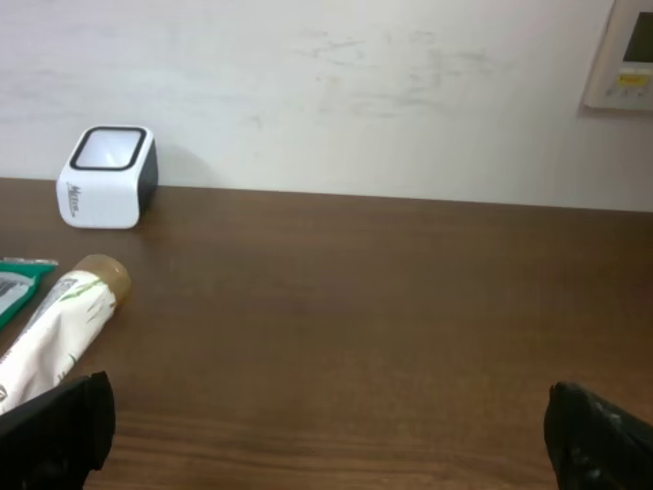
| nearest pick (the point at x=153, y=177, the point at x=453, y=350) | The point at x=453, y=350 |
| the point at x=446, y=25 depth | 51.8 cm |
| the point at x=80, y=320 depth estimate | 32.1 cm |
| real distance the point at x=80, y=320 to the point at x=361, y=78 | 41.6 cm |
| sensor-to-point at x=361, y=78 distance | 55.1 cm |
